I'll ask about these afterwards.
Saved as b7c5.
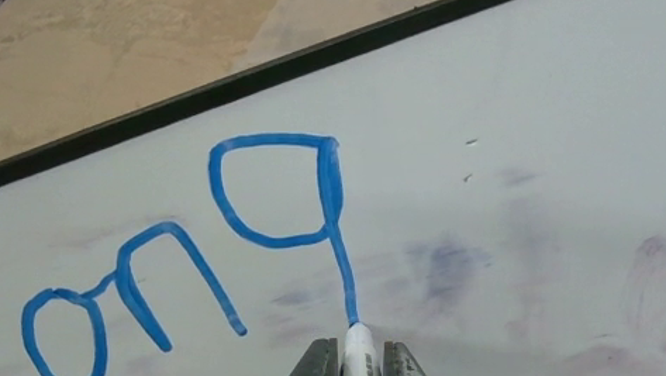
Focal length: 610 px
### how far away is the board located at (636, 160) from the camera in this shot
0.17 m

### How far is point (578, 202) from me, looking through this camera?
0.17 m

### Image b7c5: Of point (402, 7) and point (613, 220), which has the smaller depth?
point (613, 220)

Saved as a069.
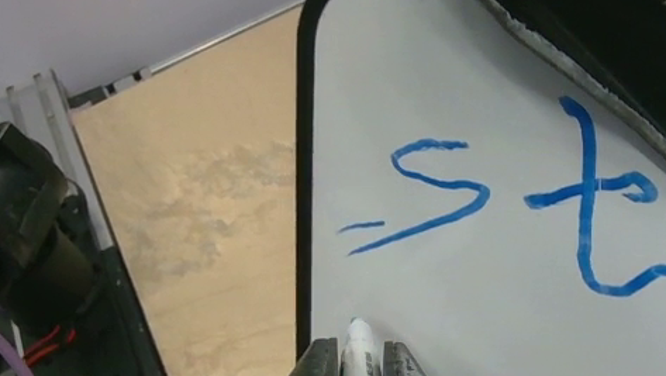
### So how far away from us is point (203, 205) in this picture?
0.50 m

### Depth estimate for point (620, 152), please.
0.14 m

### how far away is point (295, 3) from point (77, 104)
0.26 m

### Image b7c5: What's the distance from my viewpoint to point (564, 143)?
0.16 m

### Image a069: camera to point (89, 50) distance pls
0.66 m

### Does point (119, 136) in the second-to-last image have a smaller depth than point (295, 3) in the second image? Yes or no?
yes

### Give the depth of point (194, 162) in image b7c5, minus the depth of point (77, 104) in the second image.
-0.49 m

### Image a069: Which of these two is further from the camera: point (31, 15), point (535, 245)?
point (31, 15)

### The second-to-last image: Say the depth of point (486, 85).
0.16 m

